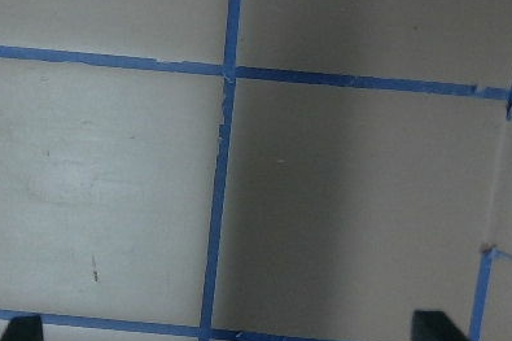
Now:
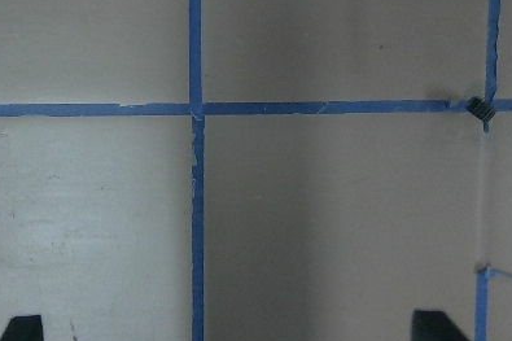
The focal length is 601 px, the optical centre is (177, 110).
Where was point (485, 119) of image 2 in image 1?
[509, 108]
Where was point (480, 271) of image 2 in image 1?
[485, 251]
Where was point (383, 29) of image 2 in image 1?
[419, 9]
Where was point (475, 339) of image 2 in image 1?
[471, 316]
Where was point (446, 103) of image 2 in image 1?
[472, 88]
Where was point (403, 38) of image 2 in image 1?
[438, 20]
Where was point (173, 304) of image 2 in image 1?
[189, 251]
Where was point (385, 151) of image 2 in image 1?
[407, 128]
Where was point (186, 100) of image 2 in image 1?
[220, 62]
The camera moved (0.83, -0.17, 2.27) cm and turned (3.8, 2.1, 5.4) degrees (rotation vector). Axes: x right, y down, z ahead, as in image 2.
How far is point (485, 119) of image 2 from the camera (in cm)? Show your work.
Same point in image 1: (509, 108)
Lens distortion: small
Corrected for the turn = (509, 108) rotated by (-3.8, -2.1, -5.4) degrees = (481, 118)
Parallax in x = 481 - 485 = -4 px, too small to triangulate
Depth ~ 49.8 cm
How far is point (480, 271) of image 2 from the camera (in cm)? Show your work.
Same point in image 1: (485, 251)
Lens distortion: small
Corrected for the turn = (485, 251) rotated by (-3.8, -2.1, -5.4) degrees = (476, 262)
Parallax in y = 262 - 271 = -9 px, too small to triangulate
Depth ~ 51.0 cm
